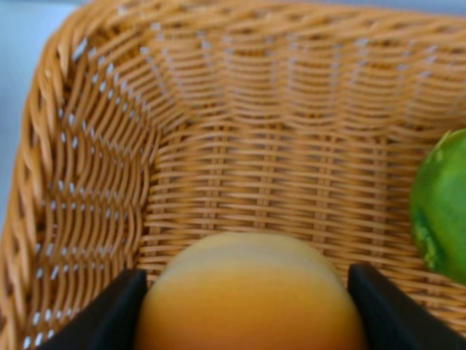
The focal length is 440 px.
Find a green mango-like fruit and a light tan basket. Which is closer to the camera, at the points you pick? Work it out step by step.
Green mango-like fruit: pixel (440, 207), depth: about 15.3 cm
Light tan basket: pixel (218, 168), depth: about 20.3 cm
Depths: 15.3 < 20.3
Answer: green mango-like fruit
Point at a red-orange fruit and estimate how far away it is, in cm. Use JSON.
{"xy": [251, 292], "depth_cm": 9.8}
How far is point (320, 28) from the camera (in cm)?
15.2
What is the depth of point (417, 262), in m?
0.19
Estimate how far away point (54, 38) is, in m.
0.16
